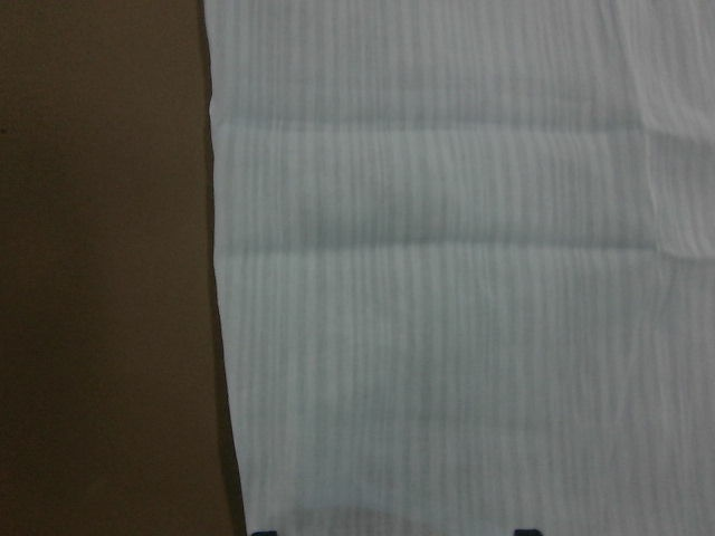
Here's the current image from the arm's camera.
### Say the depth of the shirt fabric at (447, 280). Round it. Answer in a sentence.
In this image, the depth of the shirt fabric at (447, 280) is roughly 17 centimeters.

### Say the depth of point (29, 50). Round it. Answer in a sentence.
In this image, the depth of point (29, 50) is roughly 17 centimeters.

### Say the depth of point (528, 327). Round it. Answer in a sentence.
In this image, the depth of point (528, 327) is roughly 17 centimeters.

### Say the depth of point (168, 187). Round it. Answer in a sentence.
In this image, the depth of point (168, 187) is roughly 17 centimeters.

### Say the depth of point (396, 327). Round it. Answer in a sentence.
In this image, the depth of point (396, 327) is roughly 16 centimeters.

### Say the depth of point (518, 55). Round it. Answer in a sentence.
In this image, the depth of point (518, 55) is roughly 18 centimeters.

